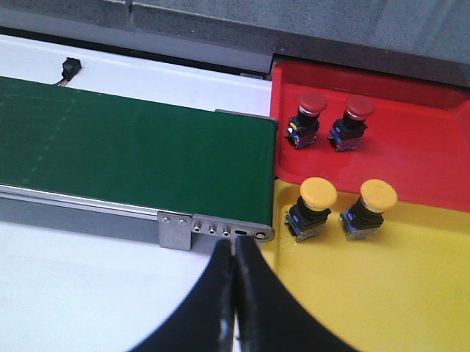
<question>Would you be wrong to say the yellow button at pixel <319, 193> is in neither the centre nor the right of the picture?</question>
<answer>yes</answer>
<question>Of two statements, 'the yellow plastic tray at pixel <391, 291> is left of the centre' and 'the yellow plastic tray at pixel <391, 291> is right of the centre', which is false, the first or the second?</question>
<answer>the first</answer>
